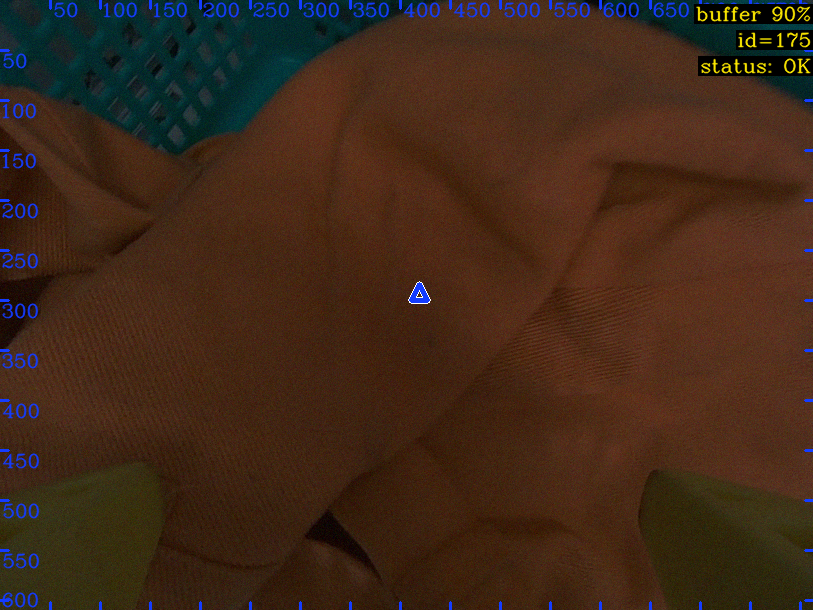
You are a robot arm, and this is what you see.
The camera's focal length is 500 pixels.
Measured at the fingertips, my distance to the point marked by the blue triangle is 6 centimeters.
